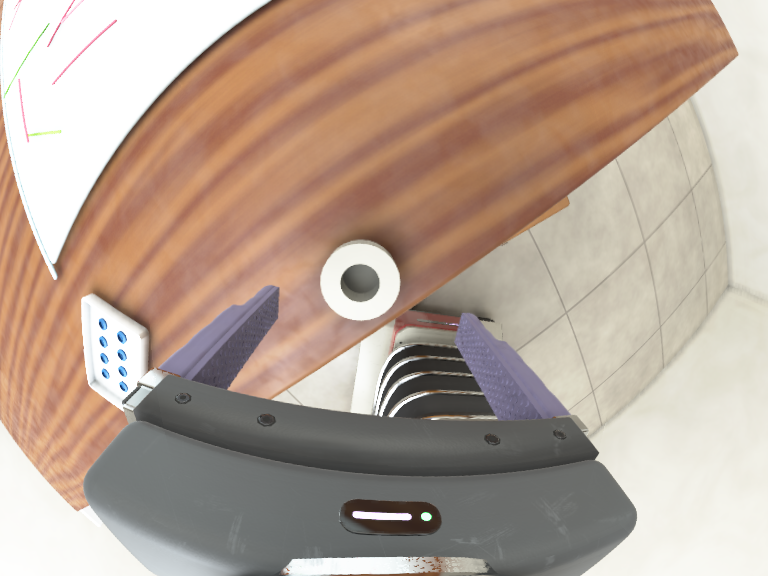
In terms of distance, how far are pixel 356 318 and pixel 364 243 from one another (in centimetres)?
6.6

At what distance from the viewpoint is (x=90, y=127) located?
197 millimetres

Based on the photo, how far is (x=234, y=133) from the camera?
23.4 cm

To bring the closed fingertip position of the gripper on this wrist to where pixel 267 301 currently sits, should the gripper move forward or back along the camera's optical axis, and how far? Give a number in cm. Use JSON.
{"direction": "back", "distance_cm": 3.4}

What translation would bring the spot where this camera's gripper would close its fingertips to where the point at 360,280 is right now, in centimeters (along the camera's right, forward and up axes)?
(-1.2, 7.3, 2.7)

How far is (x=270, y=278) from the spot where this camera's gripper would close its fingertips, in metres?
0.124

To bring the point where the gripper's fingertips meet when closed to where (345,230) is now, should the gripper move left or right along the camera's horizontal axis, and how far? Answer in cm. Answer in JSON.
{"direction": "left", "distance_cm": 2.5}

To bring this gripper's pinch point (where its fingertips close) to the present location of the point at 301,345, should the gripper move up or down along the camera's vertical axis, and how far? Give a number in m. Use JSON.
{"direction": "down", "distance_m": 0.040}

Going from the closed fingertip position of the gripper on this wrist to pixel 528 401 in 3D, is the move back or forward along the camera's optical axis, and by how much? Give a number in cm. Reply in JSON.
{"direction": "back", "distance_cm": 9.8}

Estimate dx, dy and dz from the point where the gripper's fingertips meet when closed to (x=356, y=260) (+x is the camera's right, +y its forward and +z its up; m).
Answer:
(-0.013, 0.041, 0.042)

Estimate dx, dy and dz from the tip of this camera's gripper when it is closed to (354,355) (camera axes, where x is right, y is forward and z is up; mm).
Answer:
(-108, 964, -249)

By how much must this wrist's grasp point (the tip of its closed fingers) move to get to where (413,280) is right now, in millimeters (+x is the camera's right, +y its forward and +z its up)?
(38, 75, 27)

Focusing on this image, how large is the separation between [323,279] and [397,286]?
6.4 cm

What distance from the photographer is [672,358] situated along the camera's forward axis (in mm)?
1330

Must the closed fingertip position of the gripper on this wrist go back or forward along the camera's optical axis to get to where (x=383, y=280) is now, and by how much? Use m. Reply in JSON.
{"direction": "forward", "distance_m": 0.047}

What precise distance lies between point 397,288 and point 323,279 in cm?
6.4

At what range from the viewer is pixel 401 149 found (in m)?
0.248

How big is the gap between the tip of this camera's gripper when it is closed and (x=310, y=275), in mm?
97

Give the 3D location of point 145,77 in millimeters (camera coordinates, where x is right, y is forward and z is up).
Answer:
(-257, 191, 226)

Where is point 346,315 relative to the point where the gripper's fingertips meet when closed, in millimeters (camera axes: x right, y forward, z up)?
(-23, 55, -5)
